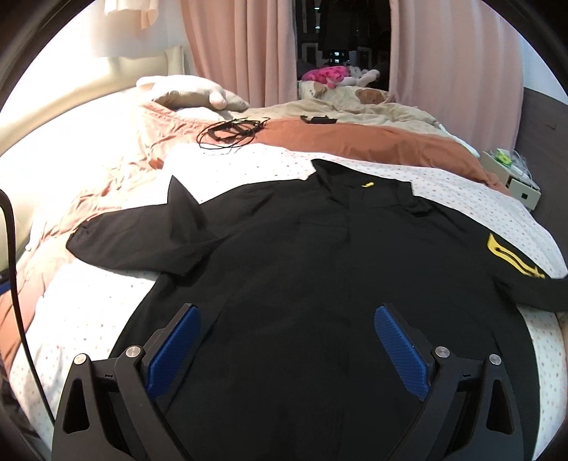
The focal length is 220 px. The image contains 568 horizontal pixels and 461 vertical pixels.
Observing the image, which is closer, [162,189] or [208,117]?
[162,189]

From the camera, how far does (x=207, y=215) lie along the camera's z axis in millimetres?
400

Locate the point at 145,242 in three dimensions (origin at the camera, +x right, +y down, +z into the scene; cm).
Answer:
(-26.5, -0.1, 34.8)

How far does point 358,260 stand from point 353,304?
7.5cm

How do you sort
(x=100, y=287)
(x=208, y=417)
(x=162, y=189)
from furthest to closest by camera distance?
1. (x=162, y=189)
2. (x=100, y=287)
3. (x=208, y=417)

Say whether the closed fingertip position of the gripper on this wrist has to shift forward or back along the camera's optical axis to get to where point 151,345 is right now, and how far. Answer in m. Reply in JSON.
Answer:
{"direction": "back", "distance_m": 0.060}

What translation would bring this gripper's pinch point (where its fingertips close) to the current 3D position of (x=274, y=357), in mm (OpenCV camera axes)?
(-13, 83, 76)

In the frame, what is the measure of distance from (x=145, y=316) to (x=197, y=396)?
132 millimetres

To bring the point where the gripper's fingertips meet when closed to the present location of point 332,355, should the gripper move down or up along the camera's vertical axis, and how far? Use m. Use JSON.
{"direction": "down", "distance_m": 0.081}

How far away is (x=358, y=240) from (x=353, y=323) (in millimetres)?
145

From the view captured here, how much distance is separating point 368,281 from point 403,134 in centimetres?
57.0

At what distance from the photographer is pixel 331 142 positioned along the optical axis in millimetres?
598

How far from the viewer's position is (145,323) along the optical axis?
0.227 m

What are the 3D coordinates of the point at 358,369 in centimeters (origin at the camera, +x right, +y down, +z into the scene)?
(7.3, 12.9, 18.9)

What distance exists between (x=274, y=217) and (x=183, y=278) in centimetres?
18.9

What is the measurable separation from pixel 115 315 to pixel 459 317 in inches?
19.21

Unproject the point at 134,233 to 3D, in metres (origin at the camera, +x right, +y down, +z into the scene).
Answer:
(-0.316, -0.021, 0.375)

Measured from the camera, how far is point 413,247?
12.36 inches

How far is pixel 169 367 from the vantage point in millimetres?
68

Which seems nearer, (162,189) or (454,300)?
(454,300)

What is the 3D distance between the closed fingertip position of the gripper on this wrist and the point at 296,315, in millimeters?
124

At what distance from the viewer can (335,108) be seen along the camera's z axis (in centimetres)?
94.4

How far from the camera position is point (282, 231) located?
35.6 cm

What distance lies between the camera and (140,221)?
0.410m

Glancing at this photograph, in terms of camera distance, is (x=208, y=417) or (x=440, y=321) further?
(x=440, y=321)

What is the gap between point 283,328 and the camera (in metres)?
0.231

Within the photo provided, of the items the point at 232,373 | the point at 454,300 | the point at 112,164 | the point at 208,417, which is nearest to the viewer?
the point at 208,417
